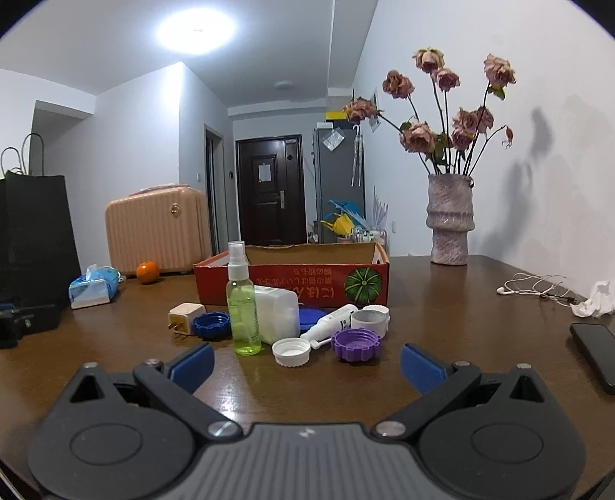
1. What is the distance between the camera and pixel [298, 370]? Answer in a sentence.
The depth of pixel [298, 370] is 288 mm.
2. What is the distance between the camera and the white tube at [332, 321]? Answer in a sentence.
The depth of the white tube at [332, 321] is 346 mm.
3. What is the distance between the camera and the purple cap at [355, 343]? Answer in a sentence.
The depth of the purple cap at [355, 343] is 297 mm.
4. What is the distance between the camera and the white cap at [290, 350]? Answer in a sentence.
The depth of the white cap at [290, 350] is 299 mm.
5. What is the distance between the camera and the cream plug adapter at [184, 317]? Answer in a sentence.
The depth of the cream plug adapter at [184, 317] is 364 mm.
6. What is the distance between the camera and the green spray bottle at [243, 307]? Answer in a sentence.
The depth of the green spray bottle at [243, 307] is 308 mm.
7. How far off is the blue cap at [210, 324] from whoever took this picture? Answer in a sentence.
The distance from the camera to the blue cap at [210, 324] is 367 mm.
